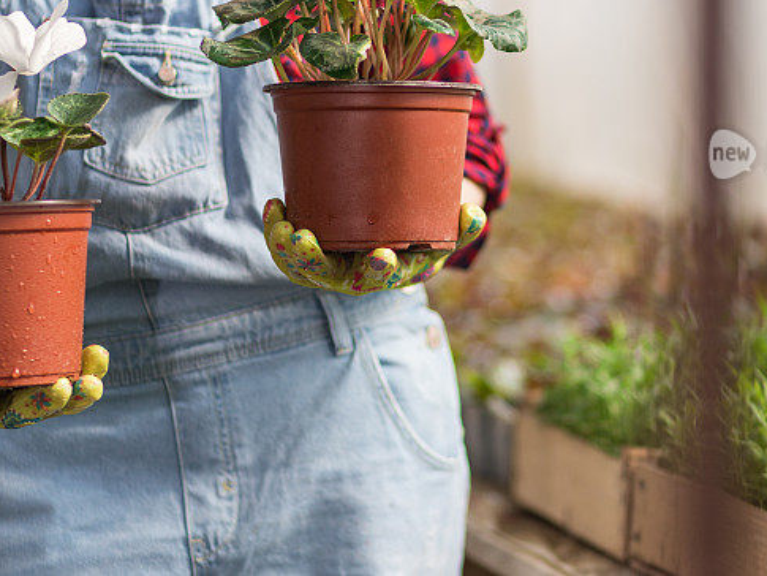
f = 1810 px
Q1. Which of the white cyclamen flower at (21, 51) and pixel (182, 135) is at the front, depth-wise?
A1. The white cyclamen flower at (21, 51)

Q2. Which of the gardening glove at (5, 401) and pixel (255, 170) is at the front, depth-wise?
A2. The gardening glove at (5, 401)

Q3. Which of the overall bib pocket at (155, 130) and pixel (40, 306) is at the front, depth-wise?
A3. Pixel (40, 306)

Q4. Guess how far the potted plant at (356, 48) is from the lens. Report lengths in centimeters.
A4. 114.3 cm

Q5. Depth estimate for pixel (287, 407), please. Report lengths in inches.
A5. 51.9 in

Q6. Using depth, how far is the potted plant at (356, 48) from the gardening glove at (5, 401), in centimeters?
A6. 31.4 cm

